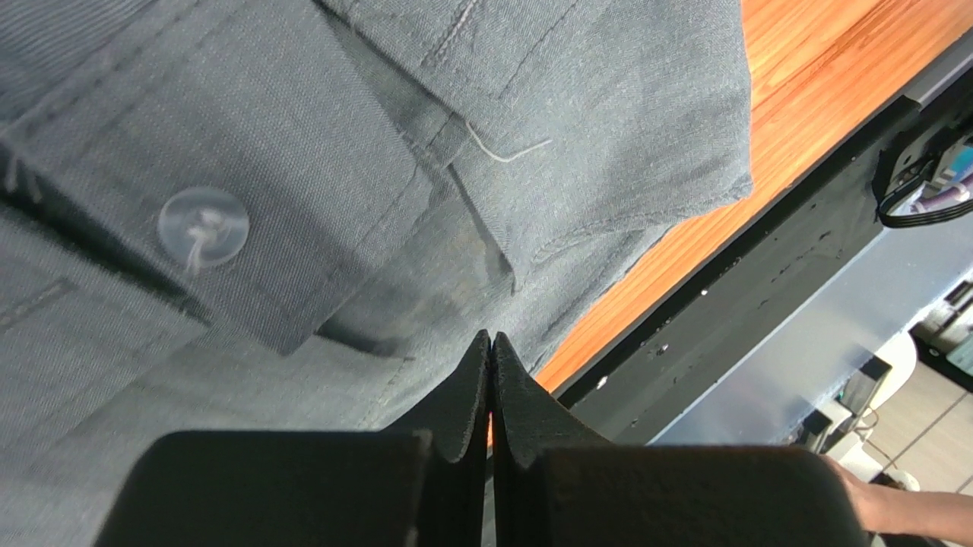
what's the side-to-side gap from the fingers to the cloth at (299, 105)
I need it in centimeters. left: 3cm
